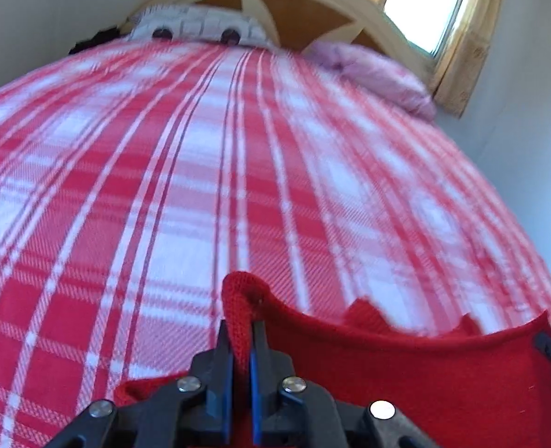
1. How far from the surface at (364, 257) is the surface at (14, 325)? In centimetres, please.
Around 22.4 centimetres.
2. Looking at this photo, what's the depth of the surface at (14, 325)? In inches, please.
The depth is 3.4 inches.
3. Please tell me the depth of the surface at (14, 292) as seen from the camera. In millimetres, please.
Estimated at 97 millimetres.
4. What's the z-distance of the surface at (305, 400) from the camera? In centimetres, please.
Roughly 6.5 centimetres.
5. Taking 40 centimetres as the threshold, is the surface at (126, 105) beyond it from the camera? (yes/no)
No.
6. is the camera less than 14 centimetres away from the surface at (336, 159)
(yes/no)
No.
